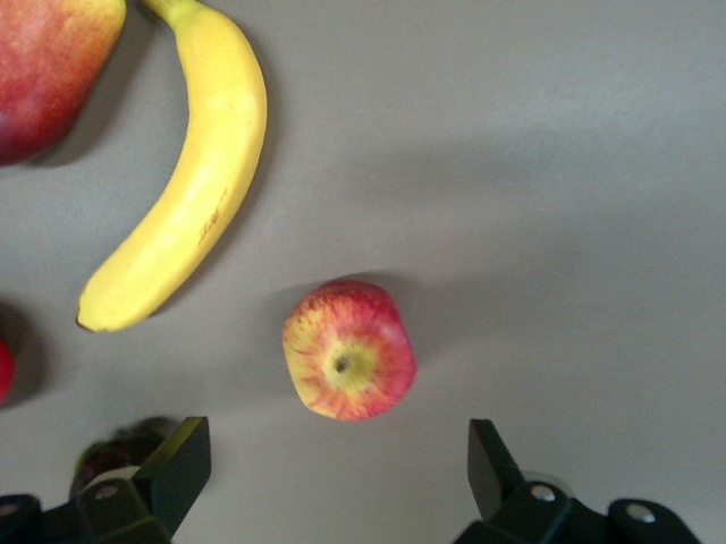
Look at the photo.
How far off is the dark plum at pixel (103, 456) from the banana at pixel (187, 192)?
158 millimeters.
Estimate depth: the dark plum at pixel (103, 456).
246 millimeters.
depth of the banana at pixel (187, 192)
217 millimeters.
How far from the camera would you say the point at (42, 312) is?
266 millimeters.
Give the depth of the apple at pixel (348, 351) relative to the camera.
215 millimeters.
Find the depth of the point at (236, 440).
287 millimeters.
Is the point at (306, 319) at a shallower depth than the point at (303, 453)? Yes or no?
Yes.
